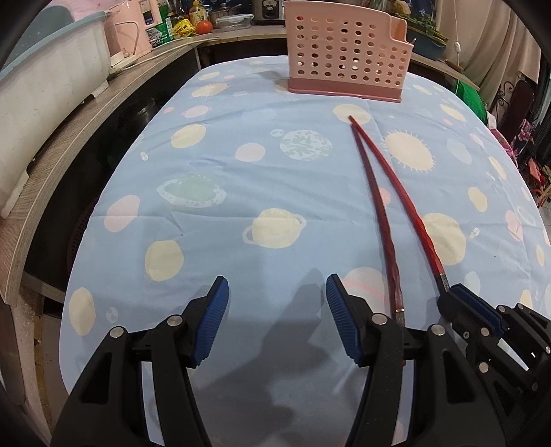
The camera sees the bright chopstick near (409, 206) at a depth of 15.7 cm.
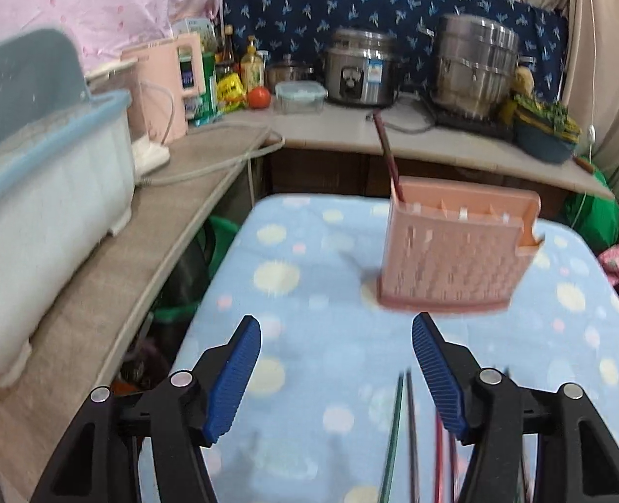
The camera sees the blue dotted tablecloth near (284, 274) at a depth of 41.0 cm.
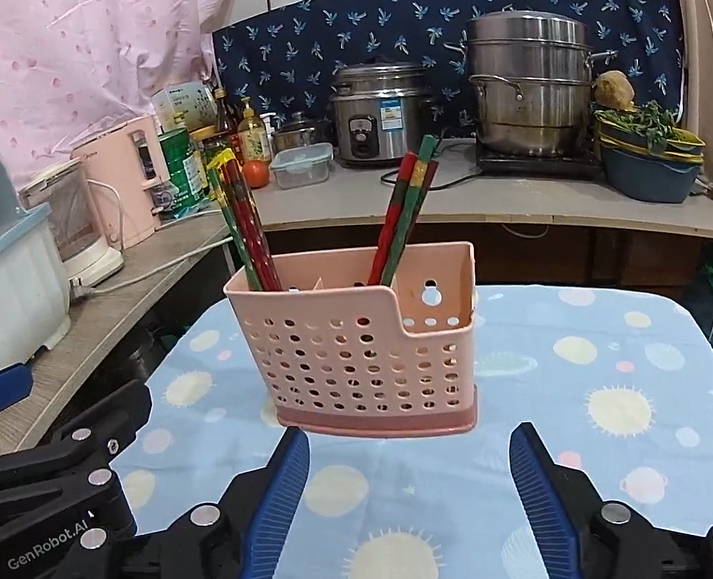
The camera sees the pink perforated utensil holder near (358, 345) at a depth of 29.4 cm.
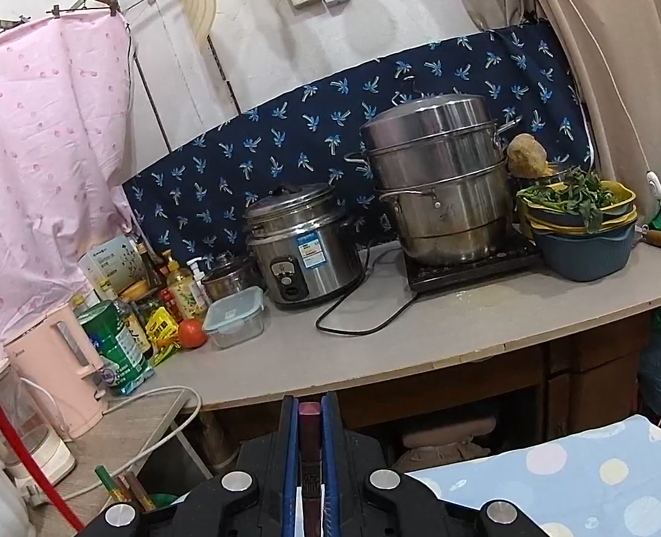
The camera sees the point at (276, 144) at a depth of 105.4 cm.
